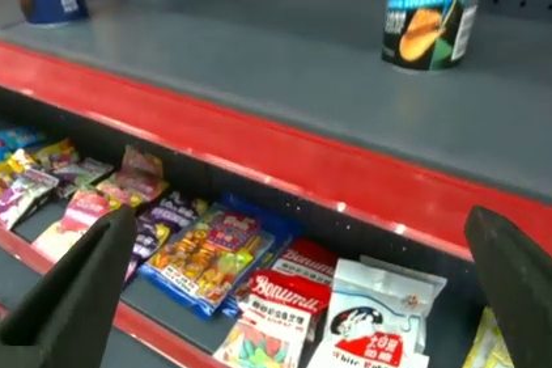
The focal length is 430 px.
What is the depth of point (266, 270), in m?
0.696
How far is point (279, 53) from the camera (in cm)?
38.7
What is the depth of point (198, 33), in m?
0.432
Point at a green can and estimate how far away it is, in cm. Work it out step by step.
Position in the image: (428, 30)
Edge pixels: (383, 35), (468, 35)
Apparent span = 468 − 383 = 85 px
True span ≈ 6.1 cm
Depth = focal length × true span / apparent span = 430 × 6.1 / 85 = 30.9 cm
